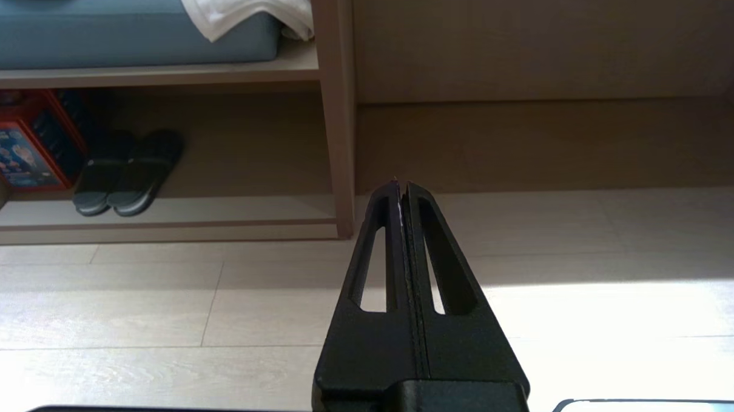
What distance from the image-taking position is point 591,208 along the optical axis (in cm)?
95.6

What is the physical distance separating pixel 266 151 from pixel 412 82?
491 millimetres

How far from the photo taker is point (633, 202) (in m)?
0.963

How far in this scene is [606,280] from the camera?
82.8cm

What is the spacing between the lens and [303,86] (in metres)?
1.141

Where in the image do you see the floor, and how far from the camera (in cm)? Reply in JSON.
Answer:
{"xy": [159, 303], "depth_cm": 81.7}

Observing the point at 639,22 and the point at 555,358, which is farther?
the point at 639,22

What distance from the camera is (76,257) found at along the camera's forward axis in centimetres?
89.6

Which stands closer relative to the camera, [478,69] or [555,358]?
[555,358]

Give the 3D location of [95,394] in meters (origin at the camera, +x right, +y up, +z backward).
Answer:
(-0.490, -0.342, -0.700)

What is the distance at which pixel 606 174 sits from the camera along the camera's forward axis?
102.8 cm

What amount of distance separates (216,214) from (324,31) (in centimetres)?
50.1

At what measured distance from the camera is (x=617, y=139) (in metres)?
1.112

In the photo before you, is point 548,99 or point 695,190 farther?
point 548,99

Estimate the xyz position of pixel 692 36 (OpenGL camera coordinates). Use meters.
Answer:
(0.905, 0.471, -1.092)

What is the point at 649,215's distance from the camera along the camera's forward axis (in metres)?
0.936

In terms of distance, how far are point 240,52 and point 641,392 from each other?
0.857 m

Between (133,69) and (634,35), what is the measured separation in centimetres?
123.3
